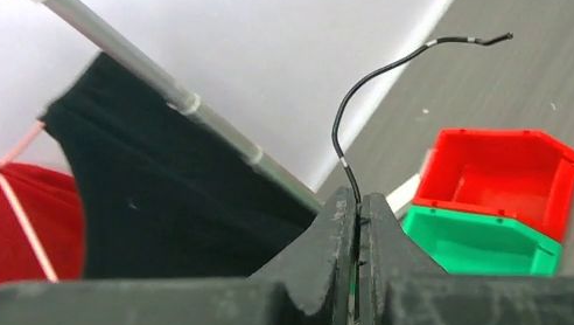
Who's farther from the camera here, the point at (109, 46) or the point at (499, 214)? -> the point at (499, 214)
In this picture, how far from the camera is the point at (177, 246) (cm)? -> approx. 53.9 cm
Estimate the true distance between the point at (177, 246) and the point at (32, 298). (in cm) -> approx. 51.5 cm
